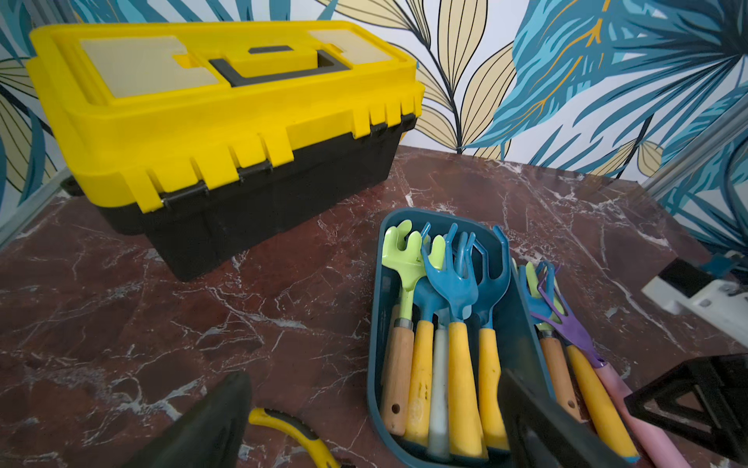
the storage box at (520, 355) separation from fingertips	23.7 centimeters
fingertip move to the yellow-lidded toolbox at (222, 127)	left 11.7 centimeters / up 6.5 centimeters / forward 15.4 centimeters
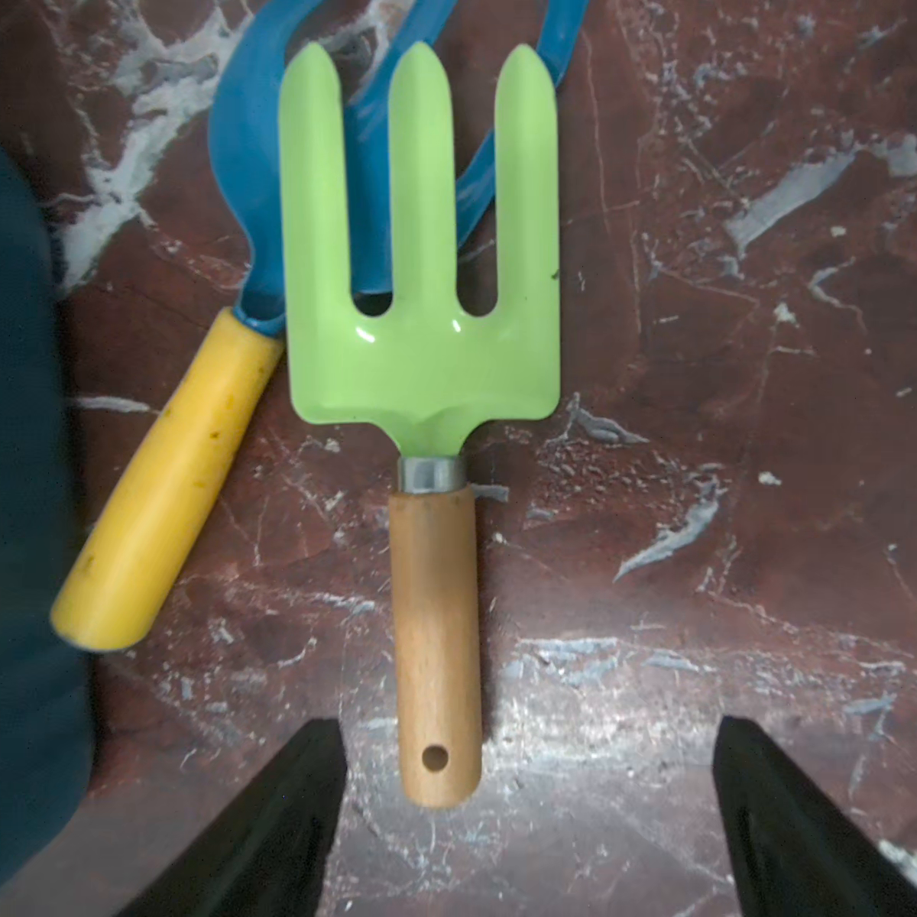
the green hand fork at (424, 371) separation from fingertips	8.6 centimeters
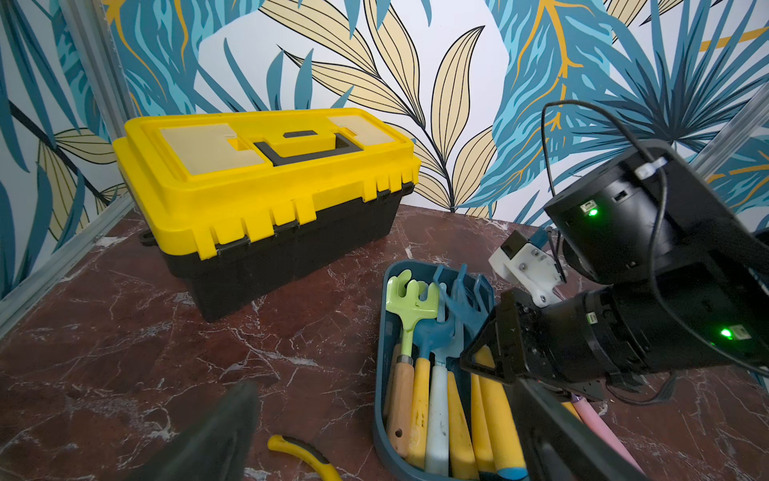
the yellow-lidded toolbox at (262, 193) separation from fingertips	23.2 centimeters
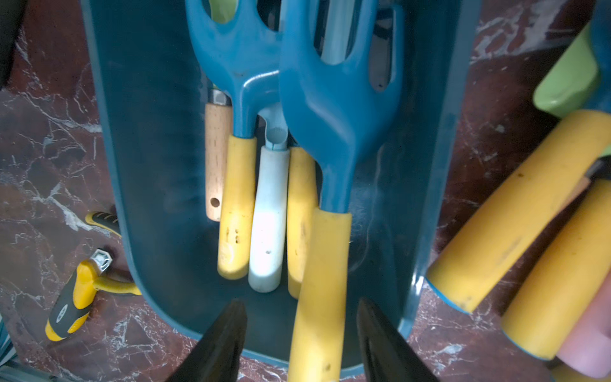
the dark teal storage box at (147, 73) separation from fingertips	14.8 centimeters
